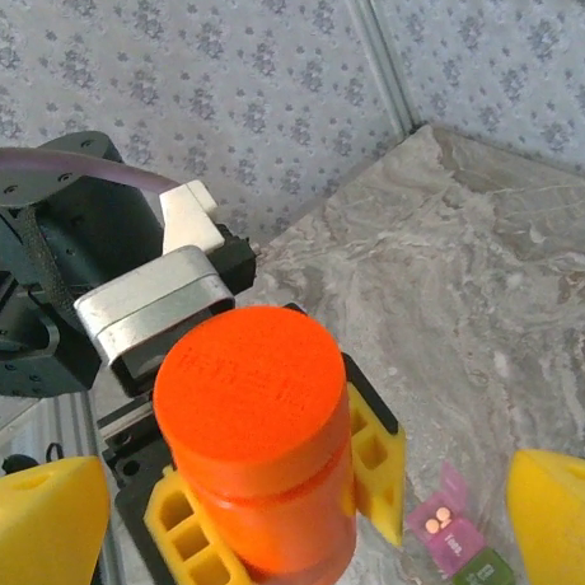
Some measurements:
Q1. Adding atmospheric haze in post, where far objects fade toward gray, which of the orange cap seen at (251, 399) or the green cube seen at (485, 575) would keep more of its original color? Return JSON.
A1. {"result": "the orange cap"}

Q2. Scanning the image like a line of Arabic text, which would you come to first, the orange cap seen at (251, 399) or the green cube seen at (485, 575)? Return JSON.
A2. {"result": "the green cube"}

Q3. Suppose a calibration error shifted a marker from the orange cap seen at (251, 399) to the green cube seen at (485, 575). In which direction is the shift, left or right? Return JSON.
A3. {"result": "right"}

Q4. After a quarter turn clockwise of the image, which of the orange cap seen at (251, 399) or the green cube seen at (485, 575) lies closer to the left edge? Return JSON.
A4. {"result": "the green cube"}

